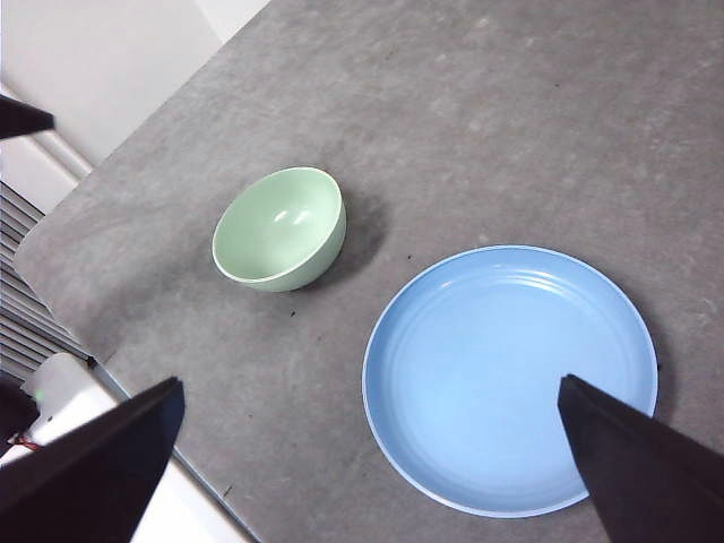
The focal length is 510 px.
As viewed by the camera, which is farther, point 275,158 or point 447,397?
point 275,158

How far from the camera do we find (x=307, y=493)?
14.88 inches

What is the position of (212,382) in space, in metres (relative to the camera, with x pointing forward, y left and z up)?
(0.465, 0.145, -0.103)

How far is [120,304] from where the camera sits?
0.568m

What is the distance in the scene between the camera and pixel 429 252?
0.460 metres

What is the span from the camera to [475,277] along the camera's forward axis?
1.367 feet

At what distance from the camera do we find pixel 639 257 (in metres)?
0.390

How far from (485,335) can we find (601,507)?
29.3 cm

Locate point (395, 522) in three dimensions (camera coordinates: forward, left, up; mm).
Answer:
(347, -16, -171)

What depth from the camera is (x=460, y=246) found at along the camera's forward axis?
453 mm

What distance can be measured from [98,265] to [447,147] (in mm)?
437

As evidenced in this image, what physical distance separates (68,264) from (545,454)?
0.599 meters

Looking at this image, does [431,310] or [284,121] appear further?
[284,121]

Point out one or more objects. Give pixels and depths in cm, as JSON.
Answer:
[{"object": "plate", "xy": [508, 378], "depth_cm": 37.0}]

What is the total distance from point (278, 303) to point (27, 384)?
0.301m

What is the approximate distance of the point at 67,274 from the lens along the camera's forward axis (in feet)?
2.079

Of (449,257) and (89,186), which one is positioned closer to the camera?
(449,257)

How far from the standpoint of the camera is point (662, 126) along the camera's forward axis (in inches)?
17.65
